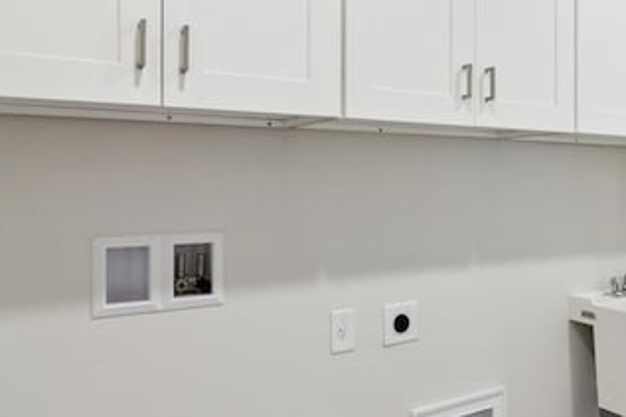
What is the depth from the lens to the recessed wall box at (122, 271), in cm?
149.1
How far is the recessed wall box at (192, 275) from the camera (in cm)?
157.7
